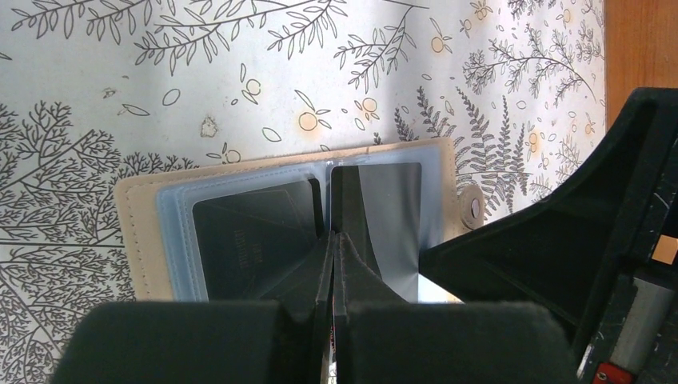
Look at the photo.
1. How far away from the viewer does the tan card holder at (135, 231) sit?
4.5 in.
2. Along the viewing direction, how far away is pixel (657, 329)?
3.8 in.
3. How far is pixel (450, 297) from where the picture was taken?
7.9 in.
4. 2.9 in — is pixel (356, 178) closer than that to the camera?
No.
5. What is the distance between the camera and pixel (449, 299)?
7.9 in.
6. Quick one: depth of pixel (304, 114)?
5.8 in.
